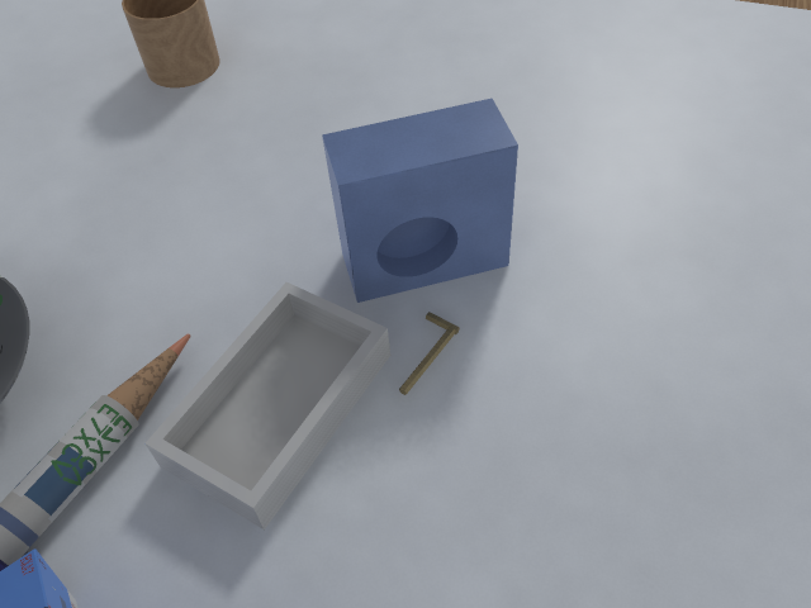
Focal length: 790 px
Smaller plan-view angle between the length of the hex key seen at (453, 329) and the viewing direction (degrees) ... 39
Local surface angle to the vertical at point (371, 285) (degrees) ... 0
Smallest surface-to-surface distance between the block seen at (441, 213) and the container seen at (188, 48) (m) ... 0.149
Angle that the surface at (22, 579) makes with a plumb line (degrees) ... 57
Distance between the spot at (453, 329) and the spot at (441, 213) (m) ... 0.046
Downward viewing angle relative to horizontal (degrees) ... 52
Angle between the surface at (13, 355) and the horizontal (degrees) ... 42
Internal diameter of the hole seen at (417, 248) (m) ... 0.032
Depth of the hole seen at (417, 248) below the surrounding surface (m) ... 0.010
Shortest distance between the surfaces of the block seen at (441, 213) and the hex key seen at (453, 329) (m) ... 0.014
